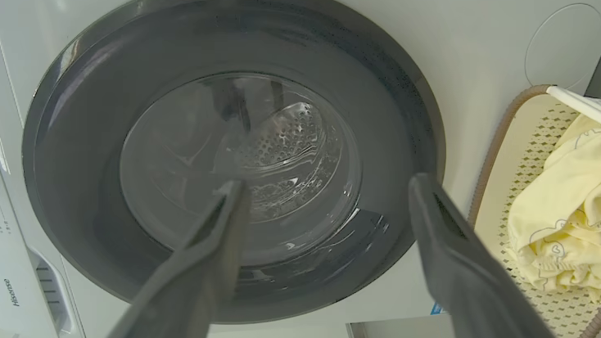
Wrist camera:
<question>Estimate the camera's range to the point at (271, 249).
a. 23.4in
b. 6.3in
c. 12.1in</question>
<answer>a. 23.4in</answer>
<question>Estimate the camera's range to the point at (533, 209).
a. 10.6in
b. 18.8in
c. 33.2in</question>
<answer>b. 18.8in</answer>
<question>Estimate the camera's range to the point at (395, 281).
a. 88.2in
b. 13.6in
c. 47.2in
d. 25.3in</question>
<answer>d. 25.3in</answer>
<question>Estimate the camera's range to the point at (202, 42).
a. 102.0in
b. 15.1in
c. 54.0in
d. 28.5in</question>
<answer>b. 15.1in</answer>
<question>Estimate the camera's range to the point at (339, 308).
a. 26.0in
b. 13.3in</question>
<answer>a. 26.0in</answer>
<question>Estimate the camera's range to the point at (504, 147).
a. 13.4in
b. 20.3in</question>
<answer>b. 20.3in</answer>
